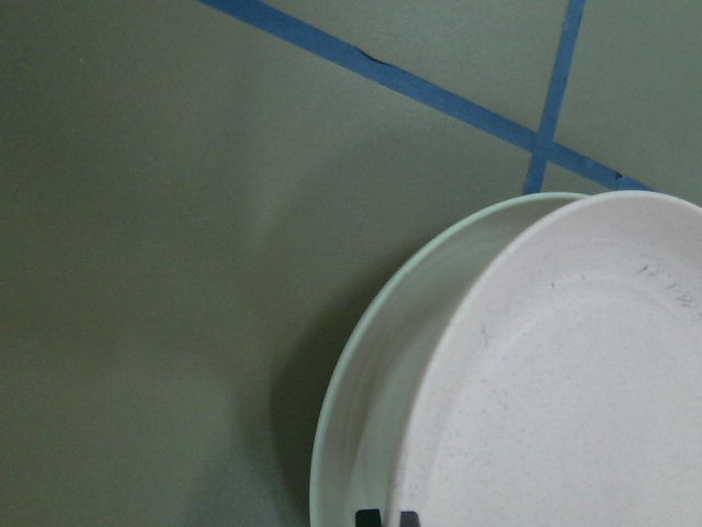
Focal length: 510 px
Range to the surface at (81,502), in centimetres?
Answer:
17.8 centimetres
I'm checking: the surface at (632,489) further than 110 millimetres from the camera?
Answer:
yes
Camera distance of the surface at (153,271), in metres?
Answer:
0.183 metres
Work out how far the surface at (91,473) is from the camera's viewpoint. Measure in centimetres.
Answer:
17.9 centimetres
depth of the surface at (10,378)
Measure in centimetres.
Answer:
16.9 centimetres
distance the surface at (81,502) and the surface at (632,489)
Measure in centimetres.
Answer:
21.9 centimetres
